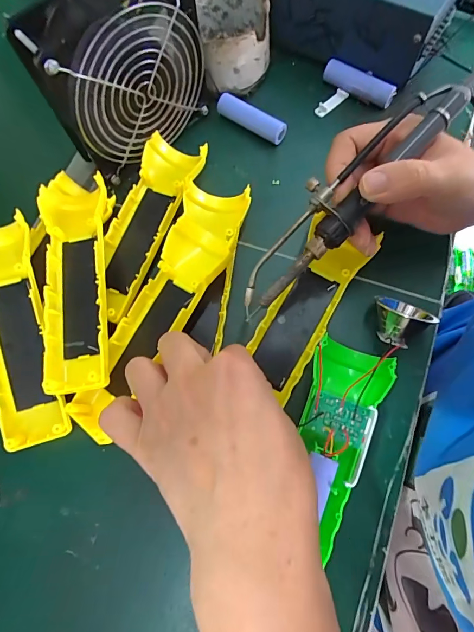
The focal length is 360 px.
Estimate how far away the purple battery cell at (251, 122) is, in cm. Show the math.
Opposite edges: (218, 100), (284, 137)
Real size ≈ 6.8 cm
Apparent size = √((284 − 218)² + (137 − 100)²) = 76 px
Depth = focal length × real size / apparent size = 360 × 6.8 / 76 = 32.2 cm
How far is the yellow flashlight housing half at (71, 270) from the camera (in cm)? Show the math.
Opposite edges: (64, 171), (64, 395)
Real size ≈ 16.7 cm
Apparent size = 395 − 171 = 224 px
Depth = focal length × real size / apparent size = 360 × 16.7 / 224 = 26.8 cm
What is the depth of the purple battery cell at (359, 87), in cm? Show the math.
Opposite edges: (325, 68), (392, 100)
Real size ≈ 6.8 cm
Apparent size = √((392 − 325)² + (100 − 68)²) = 74 px
Depth = focal length × real size / apparent size = 360 × 6.8 / 74 = 33.1 cm
